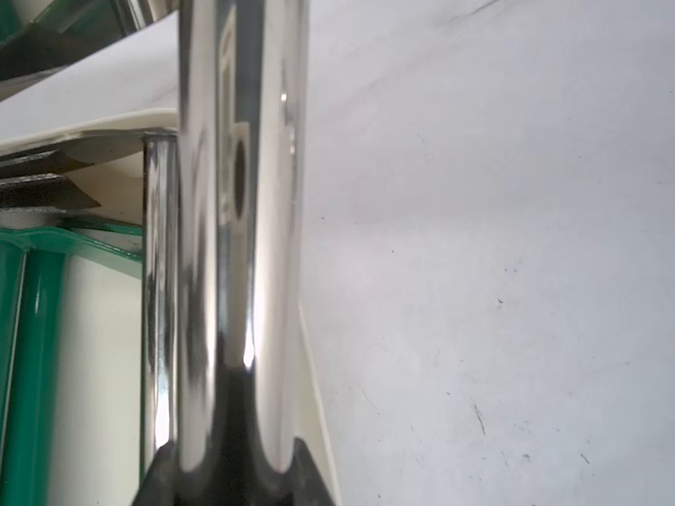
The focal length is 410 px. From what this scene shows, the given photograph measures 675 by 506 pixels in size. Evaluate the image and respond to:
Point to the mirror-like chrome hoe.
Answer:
(239,181)

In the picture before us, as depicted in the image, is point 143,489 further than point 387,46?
No

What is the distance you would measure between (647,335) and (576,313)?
35mm

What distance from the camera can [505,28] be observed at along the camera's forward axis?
29.3 centimetres

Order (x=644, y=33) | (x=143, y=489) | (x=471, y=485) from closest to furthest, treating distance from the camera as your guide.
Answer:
(x=143, y=489), (x=471, y=485), (x=644, y=33)

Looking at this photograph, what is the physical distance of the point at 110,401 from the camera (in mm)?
214

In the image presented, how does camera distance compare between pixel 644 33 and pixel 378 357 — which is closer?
pixel 378 357

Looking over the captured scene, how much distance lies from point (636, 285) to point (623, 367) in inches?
1.70

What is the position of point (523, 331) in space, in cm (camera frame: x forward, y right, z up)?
(26.1, 9.6, -3.9)

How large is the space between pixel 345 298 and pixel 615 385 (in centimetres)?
14.4

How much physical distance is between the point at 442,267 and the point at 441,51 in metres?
0.131

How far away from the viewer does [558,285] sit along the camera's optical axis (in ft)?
0.881

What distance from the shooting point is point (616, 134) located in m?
0.290

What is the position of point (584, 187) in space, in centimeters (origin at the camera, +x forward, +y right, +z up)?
(28.1, 13.7, 3.7)

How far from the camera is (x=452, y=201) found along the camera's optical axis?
268 millimetres

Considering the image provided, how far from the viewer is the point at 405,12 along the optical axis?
0.285 meters

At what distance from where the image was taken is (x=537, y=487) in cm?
24.9

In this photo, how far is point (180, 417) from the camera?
0.069m
